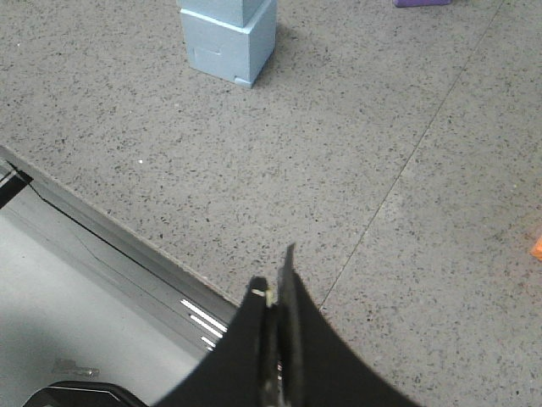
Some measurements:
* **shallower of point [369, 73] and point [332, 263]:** Point [332, 263].
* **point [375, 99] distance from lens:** 38 cm.
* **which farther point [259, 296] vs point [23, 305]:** Point [23, 305].
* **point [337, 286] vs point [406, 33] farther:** Point [406, 33].
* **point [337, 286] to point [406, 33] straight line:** 27 cm.
